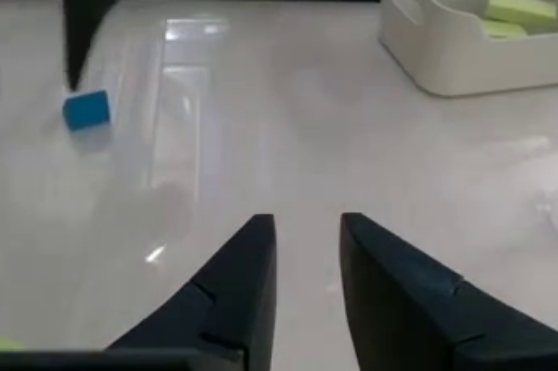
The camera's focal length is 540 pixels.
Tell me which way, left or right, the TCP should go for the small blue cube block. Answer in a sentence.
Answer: Aligning the TCP with the small blue cube block requires a shift to the left.
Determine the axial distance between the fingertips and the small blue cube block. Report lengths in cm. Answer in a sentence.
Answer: The fingertips would come level with the small blue cube block after a forward move of 28.0 centimetres.
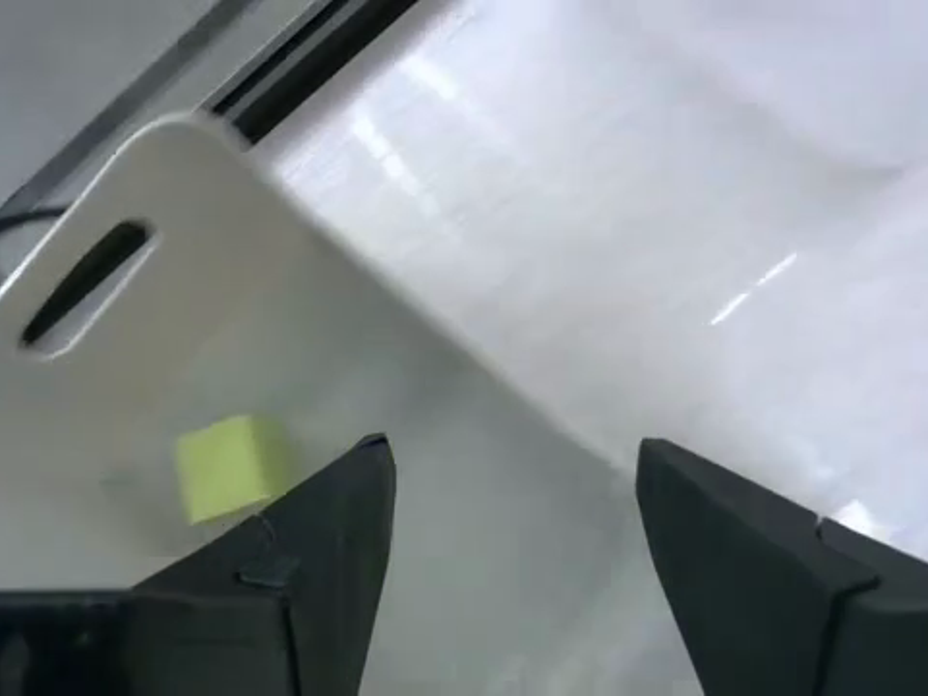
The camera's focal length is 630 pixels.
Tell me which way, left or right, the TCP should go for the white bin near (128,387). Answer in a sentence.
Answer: Aligning the TCP with the white bin near (128,387) requires a shift to the left.
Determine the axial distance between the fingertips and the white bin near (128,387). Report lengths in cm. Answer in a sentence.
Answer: The fingertips would come level with the white bin near (128,387) after a forward move of 11.9 centimetres.
